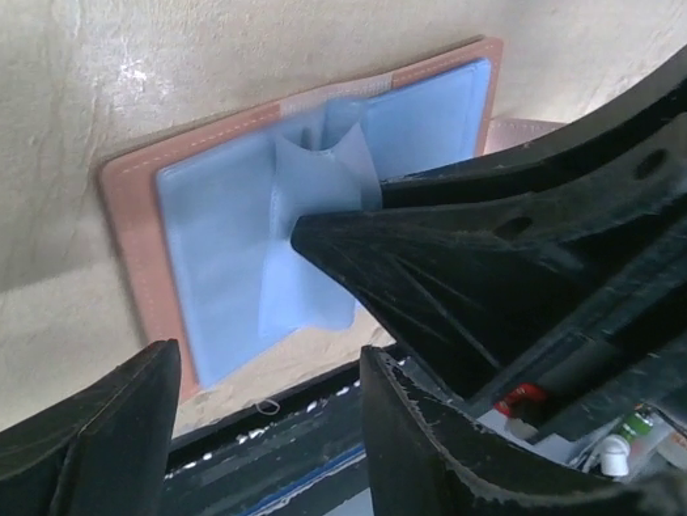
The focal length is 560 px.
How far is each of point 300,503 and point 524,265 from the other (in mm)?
233

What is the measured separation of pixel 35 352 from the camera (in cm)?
16.2

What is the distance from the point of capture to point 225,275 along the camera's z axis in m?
0.19

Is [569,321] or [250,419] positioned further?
[250,419]

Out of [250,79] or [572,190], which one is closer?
[572,190]

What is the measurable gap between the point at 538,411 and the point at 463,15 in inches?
5.49

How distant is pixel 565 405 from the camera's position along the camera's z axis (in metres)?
0.16

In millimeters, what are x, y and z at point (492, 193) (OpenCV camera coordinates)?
(44, -19, 170)

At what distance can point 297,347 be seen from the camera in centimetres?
25.1

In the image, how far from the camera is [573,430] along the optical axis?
0.16 metres

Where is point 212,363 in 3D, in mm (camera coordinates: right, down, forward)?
(-50, 40, 212)

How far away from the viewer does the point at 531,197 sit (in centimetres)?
14.5

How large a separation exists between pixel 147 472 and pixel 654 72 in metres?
0.16

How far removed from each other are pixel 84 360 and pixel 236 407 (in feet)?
0.28

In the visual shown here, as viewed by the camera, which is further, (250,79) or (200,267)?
(200,267)

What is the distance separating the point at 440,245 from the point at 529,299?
28 millimetres

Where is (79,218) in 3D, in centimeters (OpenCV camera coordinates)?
(-7.3, -1.1, 14.9)

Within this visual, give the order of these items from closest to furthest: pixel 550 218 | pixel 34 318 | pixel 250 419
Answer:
pixel 550 218 → pixel 34 318 → pixel 250 419

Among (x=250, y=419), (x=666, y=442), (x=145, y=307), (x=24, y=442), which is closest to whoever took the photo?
(x=24, y=442)

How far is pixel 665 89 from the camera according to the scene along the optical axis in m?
0.14

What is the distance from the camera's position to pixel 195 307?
0.627 feet

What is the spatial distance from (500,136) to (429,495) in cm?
21.2

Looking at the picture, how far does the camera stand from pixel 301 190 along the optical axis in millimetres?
186
